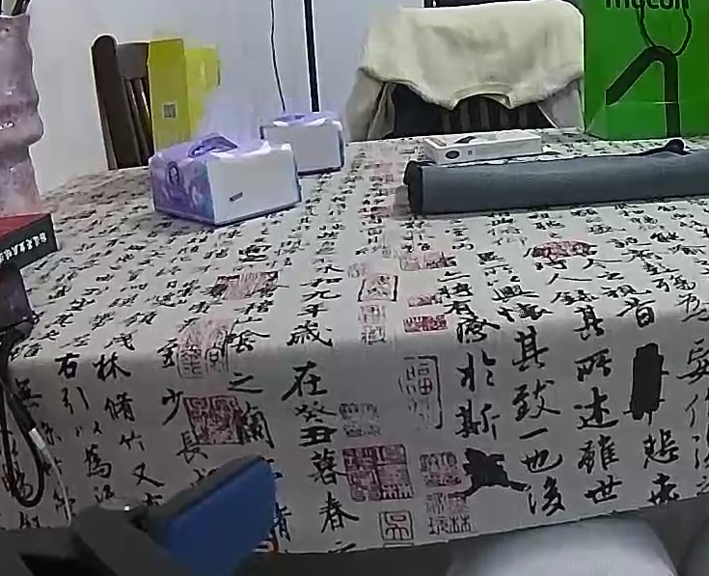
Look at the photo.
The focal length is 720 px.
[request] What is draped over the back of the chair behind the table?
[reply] A cream-coloured cloth or garment is draped over the chair back.
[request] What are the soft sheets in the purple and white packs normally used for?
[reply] They look like tissues, which are used for wiping hands, faces or small spills.
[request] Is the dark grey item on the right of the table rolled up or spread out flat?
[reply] It is rolled up.
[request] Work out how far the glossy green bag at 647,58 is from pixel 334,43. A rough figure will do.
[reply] The segment joining the glossy green bag at 647,58 and pixel 334,43 has a length of 141 cm.
